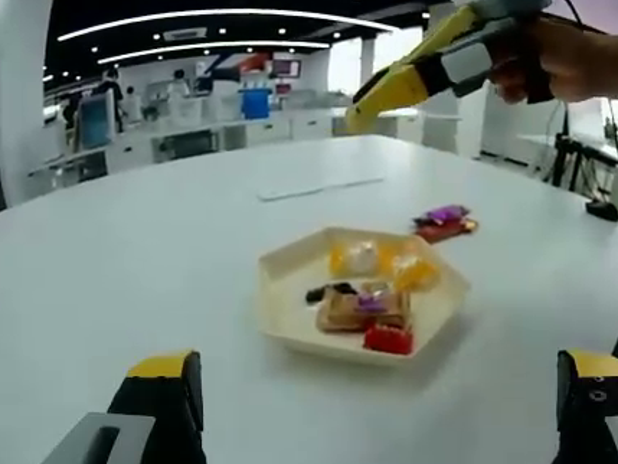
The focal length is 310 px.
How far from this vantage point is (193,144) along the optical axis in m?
3.140

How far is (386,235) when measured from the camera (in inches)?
14.35

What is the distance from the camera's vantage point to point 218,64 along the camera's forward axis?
5762mm

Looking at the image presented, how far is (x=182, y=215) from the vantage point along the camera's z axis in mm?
548

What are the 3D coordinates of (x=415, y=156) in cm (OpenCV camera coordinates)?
(34.9, -25.4, 94.9)

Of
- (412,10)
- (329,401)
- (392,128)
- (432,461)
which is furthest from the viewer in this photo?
(412,10)

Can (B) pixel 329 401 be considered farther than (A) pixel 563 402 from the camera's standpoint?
Yes

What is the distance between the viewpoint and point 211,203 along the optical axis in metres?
0.593

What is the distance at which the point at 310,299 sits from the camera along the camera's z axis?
0.297 metres

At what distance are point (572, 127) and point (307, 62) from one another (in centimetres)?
651.7

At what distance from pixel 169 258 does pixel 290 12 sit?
5689 mm

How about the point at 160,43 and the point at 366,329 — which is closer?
the point at 366,329

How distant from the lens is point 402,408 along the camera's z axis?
0.612 feet

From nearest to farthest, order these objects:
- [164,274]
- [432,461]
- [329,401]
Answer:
[432,461] < [329,401] < [164,274]

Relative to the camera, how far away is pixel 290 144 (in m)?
1.152

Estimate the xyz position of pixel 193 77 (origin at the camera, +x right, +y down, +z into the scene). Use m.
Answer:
(-2.718, -3.301, 5.778)

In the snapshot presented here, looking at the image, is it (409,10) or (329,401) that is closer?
(329,401)

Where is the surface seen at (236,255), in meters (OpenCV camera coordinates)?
(-0.098, 0.032, 0.404)

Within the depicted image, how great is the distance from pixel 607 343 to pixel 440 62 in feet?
1.041

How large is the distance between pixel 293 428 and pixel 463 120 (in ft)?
14.598

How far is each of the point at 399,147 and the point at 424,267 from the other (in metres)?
0.882

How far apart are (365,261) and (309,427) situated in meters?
0.195

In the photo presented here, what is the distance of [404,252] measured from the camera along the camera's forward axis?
341mm
